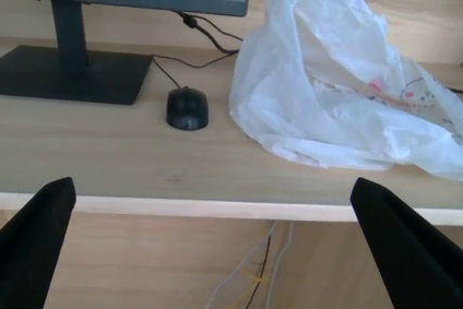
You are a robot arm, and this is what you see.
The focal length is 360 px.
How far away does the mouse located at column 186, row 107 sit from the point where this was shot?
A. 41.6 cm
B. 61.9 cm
A. 41.6 cm
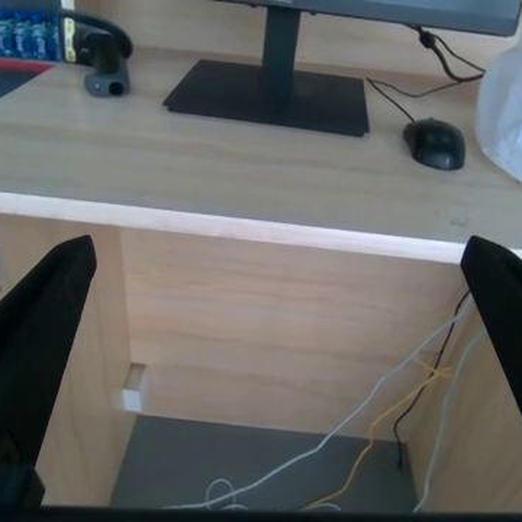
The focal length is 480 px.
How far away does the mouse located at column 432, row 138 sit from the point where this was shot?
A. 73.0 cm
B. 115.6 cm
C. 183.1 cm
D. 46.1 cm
D. 46.1 cm
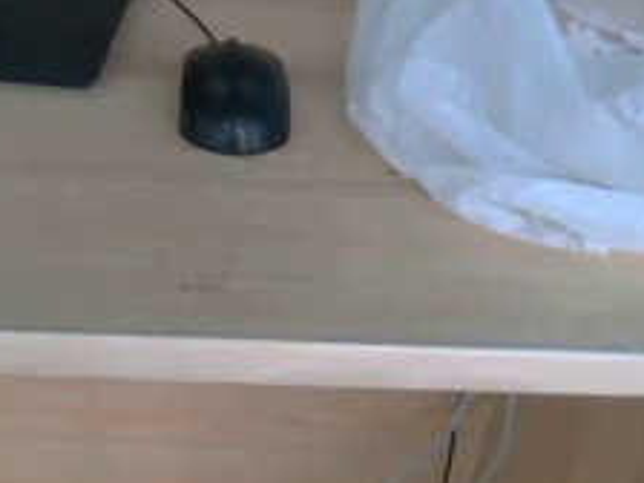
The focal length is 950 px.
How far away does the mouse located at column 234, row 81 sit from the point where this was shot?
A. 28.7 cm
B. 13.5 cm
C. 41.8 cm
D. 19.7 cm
C. 41.8 cm
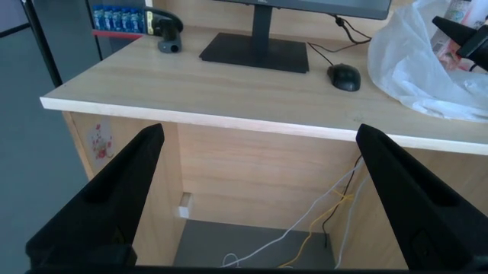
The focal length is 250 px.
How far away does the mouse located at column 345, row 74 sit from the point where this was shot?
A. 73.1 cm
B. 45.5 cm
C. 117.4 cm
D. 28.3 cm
B. 45.5 cm
